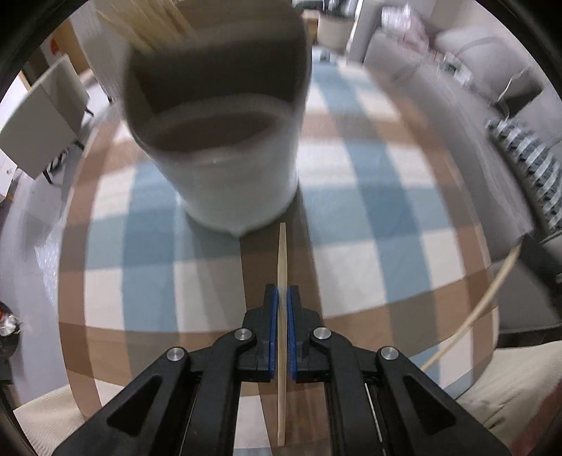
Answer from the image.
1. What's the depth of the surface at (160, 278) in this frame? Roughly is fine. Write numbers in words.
Eighteen centimetres
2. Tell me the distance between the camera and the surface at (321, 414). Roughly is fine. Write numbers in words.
Fifteen centimetres
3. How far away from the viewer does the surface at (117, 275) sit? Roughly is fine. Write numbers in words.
Eighteen centimetres
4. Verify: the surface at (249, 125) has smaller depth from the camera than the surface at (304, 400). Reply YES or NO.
YES
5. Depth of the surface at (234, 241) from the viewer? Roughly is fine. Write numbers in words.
Nineteen centimetres
